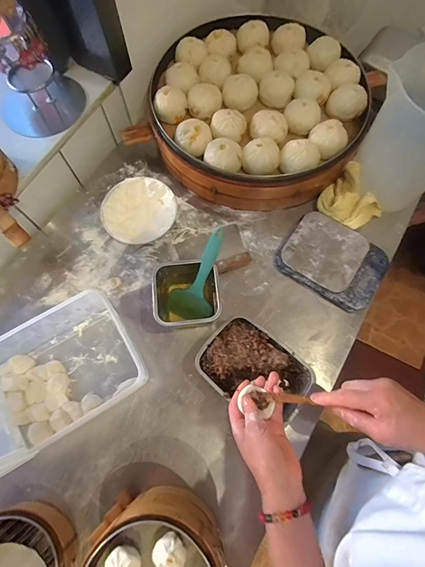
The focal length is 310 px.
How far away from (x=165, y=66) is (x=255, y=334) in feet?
2.267

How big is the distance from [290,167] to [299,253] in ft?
0.592

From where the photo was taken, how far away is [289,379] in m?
0.579

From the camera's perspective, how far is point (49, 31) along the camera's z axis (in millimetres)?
671

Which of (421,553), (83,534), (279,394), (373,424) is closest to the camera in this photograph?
(421,553)

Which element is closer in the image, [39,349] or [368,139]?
[39,349]

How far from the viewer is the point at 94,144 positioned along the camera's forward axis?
0.757 metres

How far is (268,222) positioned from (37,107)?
22.46 inches

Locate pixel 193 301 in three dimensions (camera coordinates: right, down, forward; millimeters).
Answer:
(-38, 35, 609)

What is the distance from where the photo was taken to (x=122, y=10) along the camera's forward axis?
2.918 ft

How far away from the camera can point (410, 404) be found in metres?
0.385

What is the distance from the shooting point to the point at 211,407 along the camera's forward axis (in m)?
0.571

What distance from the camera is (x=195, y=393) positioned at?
1.913ft

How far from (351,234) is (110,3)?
644 mm

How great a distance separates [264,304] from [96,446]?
0.411 metres

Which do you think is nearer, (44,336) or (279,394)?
(279,394)

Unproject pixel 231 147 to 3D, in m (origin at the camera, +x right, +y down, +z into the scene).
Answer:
(0.038, -0.274, 0.631)

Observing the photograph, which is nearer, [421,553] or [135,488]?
[421,553]

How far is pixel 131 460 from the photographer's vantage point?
55.3cm

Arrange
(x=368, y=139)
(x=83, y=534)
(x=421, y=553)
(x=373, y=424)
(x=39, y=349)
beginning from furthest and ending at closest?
(x=368, y=139) → (x=39, y=349) → (x=83, y=534) → (x=373, y=424) → (x=421, y=553)

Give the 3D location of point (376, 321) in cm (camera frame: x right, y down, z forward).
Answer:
(75.7, 17.6, 144.1)

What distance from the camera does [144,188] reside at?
67.2 cm

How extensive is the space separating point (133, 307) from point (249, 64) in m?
0.620
